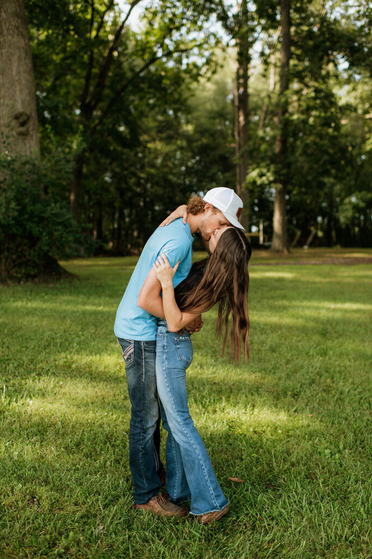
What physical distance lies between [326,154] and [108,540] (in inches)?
858

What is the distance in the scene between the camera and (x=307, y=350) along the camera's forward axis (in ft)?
18.8

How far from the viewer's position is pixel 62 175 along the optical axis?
10.3 meters

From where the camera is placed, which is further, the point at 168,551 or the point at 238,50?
the point at 238,50

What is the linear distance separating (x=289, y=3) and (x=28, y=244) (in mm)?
18144

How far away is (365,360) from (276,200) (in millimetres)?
19604

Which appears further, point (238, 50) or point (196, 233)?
point (238, 50)

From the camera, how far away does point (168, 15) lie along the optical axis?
62.5 ft

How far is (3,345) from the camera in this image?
5.37m

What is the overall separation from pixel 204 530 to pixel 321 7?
2739 cm

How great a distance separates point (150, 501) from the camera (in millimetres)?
2490

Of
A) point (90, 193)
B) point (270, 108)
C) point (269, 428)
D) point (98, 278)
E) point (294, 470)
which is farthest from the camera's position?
point (90, 193)

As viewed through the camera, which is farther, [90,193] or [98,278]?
[90,193]

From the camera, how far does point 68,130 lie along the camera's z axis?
723 inches

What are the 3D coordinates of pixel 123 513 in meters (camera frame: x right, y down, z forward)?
(-0.38, 1.40, 2.45)

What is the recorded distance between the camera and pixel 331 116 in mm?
19624

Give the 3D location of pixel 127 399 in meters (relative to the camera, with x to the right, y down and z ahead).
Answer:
(-0.57, 1.16, 3.97)

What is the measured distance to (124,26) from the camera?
19.2 m

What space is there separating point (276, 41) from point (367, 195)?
12967 millimetres

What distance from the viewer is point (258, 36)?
18989 millimetres

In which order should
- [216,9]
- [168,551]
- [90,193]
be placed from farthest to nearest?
[90,193]
[216,9]
[168,551]

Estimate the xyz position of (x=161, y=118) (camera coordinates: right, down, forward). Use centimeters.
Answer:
(-217, -1430, 3632)

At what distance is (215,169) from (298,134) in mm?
15757
